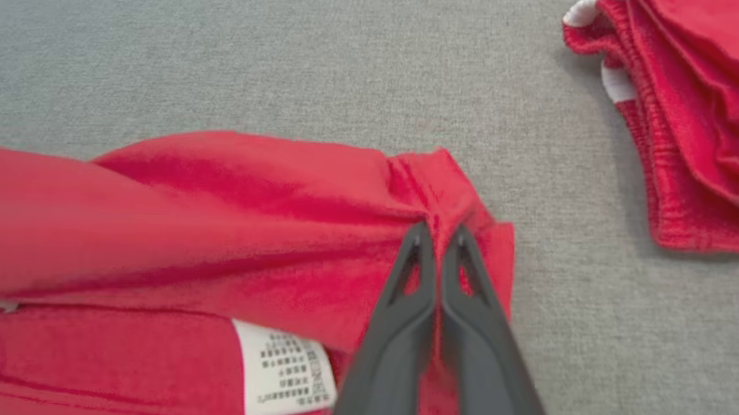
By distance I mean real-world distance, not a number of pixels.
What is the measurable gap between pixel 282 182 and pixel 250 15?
0.530 ft

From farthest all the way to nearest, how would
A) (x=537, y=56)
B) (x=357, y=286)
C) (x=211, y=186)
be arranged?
(x=537, y=56) → (x=211, y=186) → (x=357, y=286)

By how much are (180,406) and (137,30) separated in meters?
0.224

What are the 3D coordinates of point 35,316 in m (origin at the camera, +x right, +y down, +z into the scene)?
(-0.101, 0.033, 0.154)

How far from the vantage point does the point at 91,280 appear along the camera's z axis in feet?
0.472

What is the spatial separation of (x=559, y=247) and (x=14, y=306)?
0.176 metres

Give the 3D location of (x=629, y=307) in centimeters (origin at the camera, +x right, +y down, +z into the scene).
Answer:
(8.5, 3.3, 13.9)

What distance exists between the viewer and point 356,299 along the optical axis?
0.127 m

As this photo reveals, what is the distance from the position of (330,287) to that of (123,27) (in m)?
0.235

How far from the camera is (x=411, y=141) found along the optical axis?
191 millimetres

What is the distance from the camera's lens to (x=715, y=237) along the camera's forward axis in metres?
0.127

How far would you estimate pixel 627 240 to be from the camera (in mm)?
151

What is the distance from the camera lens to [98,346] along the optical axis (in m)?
0.146

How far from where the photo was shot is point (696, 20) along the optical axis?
143 mm

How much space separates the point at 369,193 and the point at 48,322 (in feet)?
0.348

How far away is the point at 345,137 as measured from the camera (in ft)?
0.652

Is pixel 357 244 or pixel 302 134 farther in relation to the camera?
pixel 302 134

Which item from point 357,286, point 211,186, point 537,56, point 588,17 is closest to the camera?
point 357,286

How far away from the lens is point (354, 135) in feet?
0.651

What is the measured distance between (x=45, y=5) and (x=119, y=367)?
0.285 m

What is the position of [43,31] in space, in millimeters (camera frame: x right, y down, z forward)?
(-190, -104, 296)

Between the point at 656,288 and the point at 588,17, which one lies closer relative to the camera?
the point at 656,288
